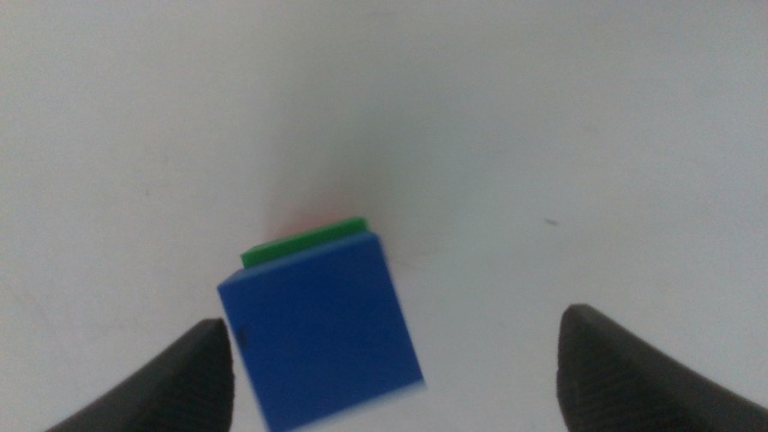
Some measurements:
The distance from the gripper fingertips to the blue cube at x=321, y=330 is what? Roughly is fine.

The gap is 81 millimetres.

